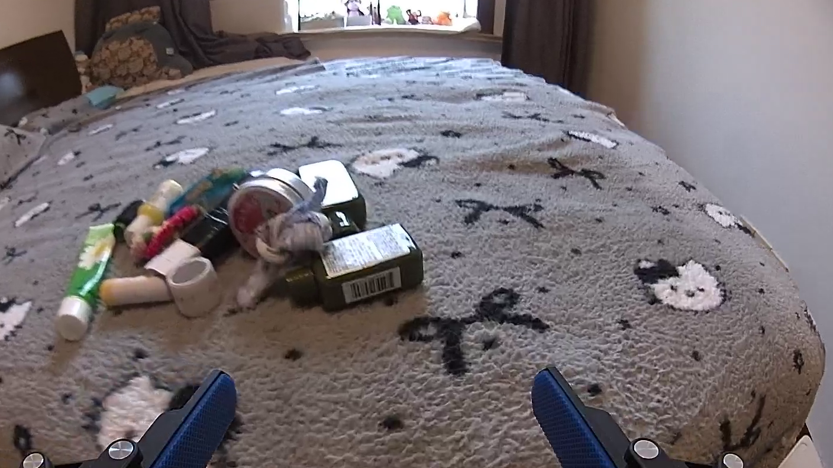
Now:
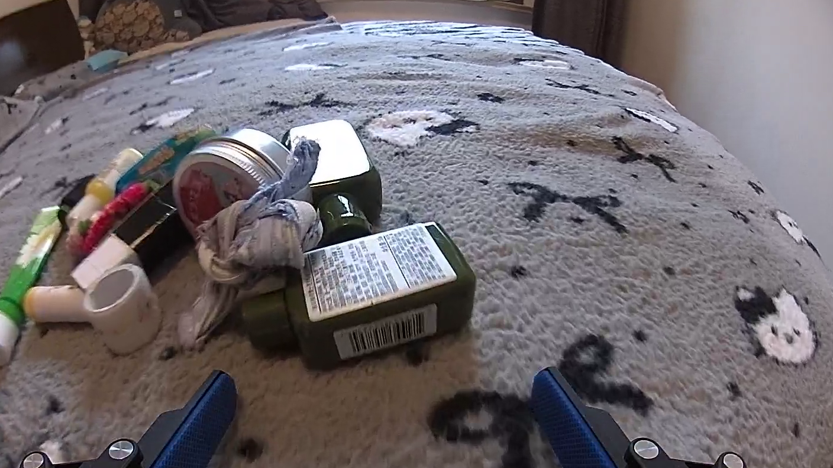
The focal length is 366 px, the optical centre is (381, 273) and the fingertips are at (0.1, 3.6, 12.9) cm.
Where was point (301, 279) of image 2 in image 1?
[321, 258]
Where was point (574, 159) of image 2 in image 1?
[512, 179]
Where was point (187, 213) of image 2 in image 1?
[237, 225]
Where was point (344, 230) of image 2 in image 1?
[343, 232]
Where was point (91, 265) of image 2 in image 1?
[165, 260]
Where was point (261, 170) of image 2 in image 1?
[292, 195]
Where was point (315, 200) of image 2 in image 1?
[325, 214]
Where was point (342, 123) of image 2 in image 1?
[335, 162]
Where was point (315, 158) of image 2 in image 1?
[325, 188]
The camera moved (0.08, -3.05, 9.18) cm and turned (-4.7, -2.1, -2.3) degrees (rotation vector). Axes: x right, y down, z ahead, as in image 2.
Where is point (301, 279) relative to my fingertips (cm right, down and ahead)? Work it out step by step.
In image 1: (321, 258)
Lens distortion: small
Corrected for the turn = (321, 258) rotated by (4.7, 2.1, 2.3) degrees = (336, 226)
Disparity in y = 226 − 279 = -53 px
Pixels from centre = 226 − 273 = -47 px
Depth = (focal length × move down − pixels from centre × move ahead) / disparity = (366 × (-3.05) − (-47) × 9.18) / (-53) = (-1116.3 − (-431.46)) / (-53) = -684.84 / (-53) = 12.9 cm
Right of the camera = (x − centre x) × depth / focal length = (301 − 381) × 12.9 / 366 = -2.8 cm
Down from the camera = (y − centre y) × depth / focal length = (279 − 273) × 12.9 / 366 = 0.2 cm
From the fingertips = (right, down, depth) − fingertips = (-2.8, 0.2, 12.9) − (0.1, 3.6, 12.9) = (-2.9, -3.4, 0.0) cm
Would closing now pinch that exact spot? no
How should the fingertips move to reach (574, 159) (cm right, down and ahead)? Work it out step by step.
In image 1: (512, 179)
Lens distortion: too large to triangulate
Depth ≈ 25.1 cm
Right of the camera ≈ 15.4 cm
Down from the camera ≈ -9.1 cm
From the fingertips = (right, down, depth) − fingertips = (15.4, -9.1, 25.1) − (0.1, 3.6, 12.9) = (15.3, -12.7, 12.2) cm
Would closing now pinch that exact spot? no
